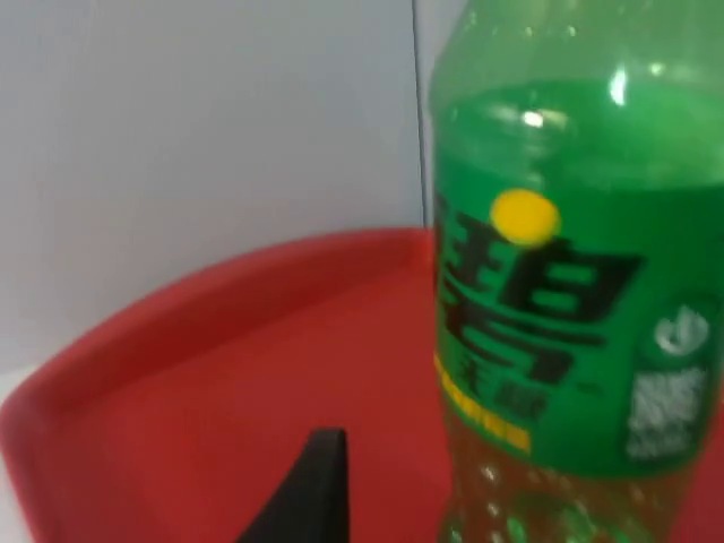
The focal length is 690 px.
Determine the distance from point (249, 138) to point (7, 368).
1: 58 mm 2: 277 mm 3: 97 mm 4: 164 mm
4: 164 mm

Determine the distance from point (128, 348) to point (224, 399).
1: 17 mm 2: 10 mm 3: 29 mm 4: 51 mm
4: 51 mm

Determine the distance from point (643, 348) to point (484, 190).
1: 58 mm 2: 36 mm
2: 36 mm

